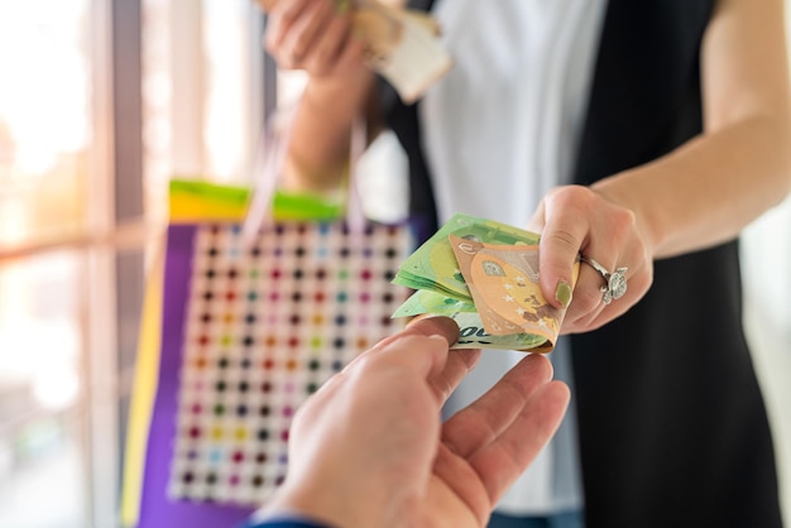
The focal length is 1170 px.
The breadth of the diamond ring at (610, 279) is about 0.7 in.
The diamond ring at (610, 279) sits 25.2 in from the camera.
